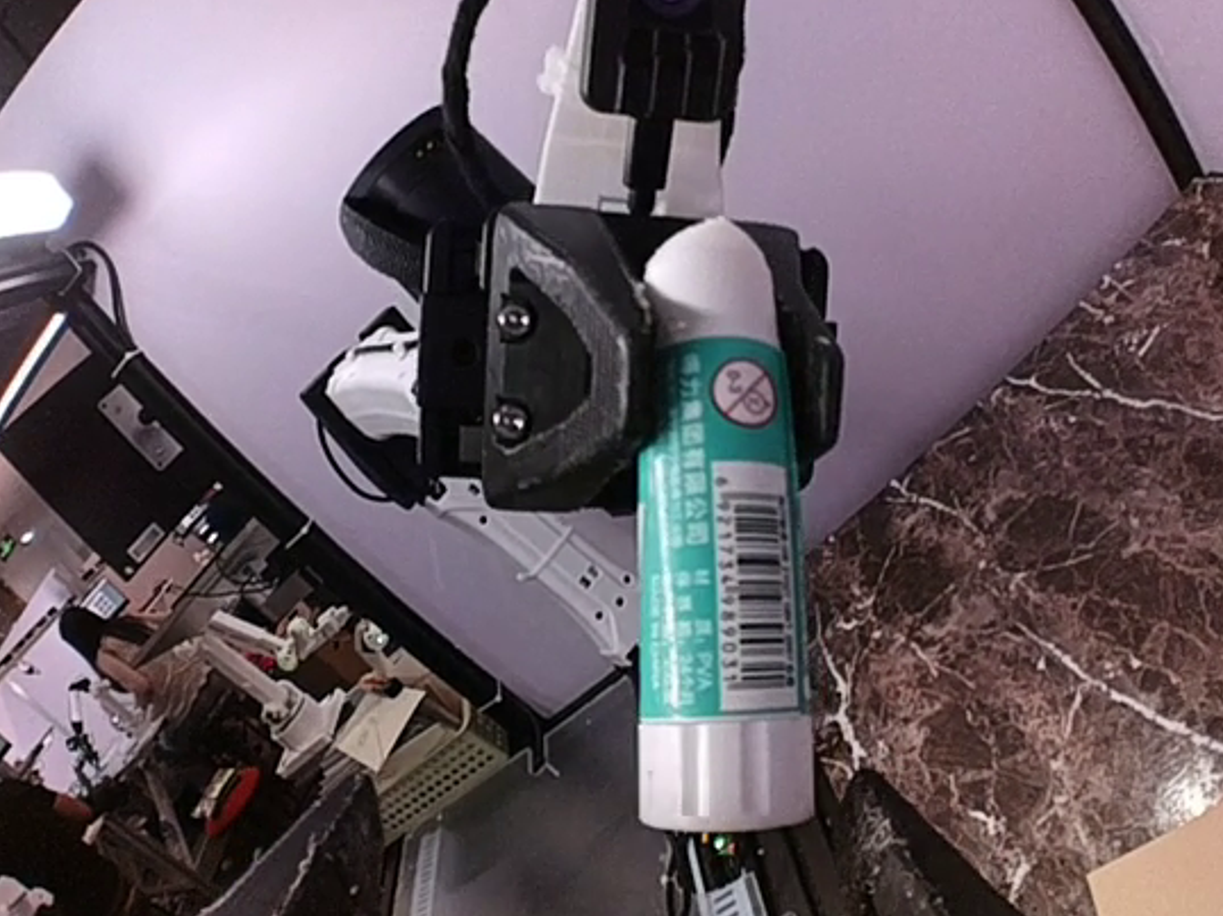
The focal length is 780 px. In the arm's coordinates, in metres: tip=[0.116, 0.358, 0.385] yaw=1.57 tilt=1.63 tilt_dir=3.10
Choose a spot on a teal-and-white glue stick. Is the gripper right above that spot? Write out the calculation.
Teal-and-white glue stick: pixel (726, 733)
Going straight down, the gripper lands at: (618, 819)
Gap right in the image ≈ 0.020 m
Gap up in the image ≈ 0.000 m
Image right, in the arm's axes = (cos(yaw), sin(yaw)) = (cos(1.57), sin(1.57)) = (0.001, 1.000)
Image up, in the arm's axes = (-sin(yaw), cos(yaw)) = (-1.000, 0.001)
Move = gap right × image right + gap up × image up = 0.020 × (0.001, 1.000) + 0.000 × (-1.000, 0.001) = (0.000, 0.020) m
Target = tip + move = (0.116, 0.358) + (0.000, 0.020) = (0.116, 0.378) m
Length of the move = √(0.000² + 0.020²) = 0.02000 m
Lined up (within 0.02 m)? 0.02000 ≥ 0.02, so no
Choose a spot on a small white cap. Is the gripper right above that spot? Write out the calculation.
Small white cap: pixel (710, 280)
Going straight down, the gripper lands at: (618, 819)
Gap right in the image ≈ 0.050 m
Gap up in the image ≈ 0.043 m
Image right, in the arm's axes = (cos(yaw), sin(yaw)) = (cos(1.57), sin(1.57)) = (0.001, 1.000)
Image up, in the arm's axes = (-sin(yaw), cos(yaw)) = (-1.000, 0.001)
Move = gap right × image right + gap up × image up = 0.050 × (0.001, 1.000) + 0.043 × (-1.000, 0.001) = (-0.043, 0.050) m
Target = tip + move = (0.116, 0.358) + (-0.043, 0.050) = (0.073, 0.408) m
Length of the move = √((-0.043)² + 0.050²) = 0.066 m
Lined up (within 0.02 m)? 0.066 ≥ 0.02, so no
